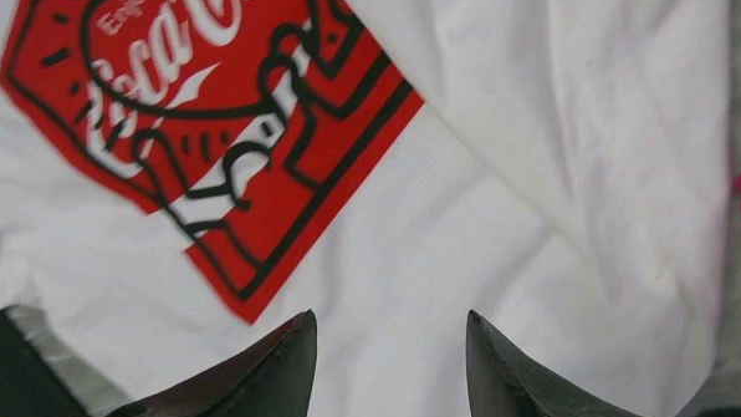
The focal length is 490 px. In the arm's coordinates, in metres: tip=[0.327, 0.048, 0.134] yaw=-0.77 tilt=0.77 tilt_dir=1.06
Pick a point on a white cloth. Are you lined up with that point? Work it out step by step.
White cloth: pixel (572, 85)
Where the gripper would land if lowered vertically: (455, 267)
Gap right in the picture ≈ 0.057 m
Gap up in the picture ≈ 0.092 m
Picture right, in the arm's axes = (cos(yaw), sin(yaw)) = (cos(-0.77), sin(-0.77)) = (0.718, -0.696)
Picture up, in the arm's axes = (-sin(yaw), cos(yaw)) = (0.696, 0.718)
Move = gap right * picture right + gap up * picture up = 0.057 * (0.718, -0.696) + 0.092 * (0.696, 0.718) = (0.105, 0.026) m
New position = tip + move = (0.327, 0.048) + (0.105, 0.026) = (0.432, 0.074) m
Distance to move = sqrt(0.105^2 + 0.026^2) = 0.108 m
Lined up (within 0.02 m)? 0.108 >= 0.02, so no
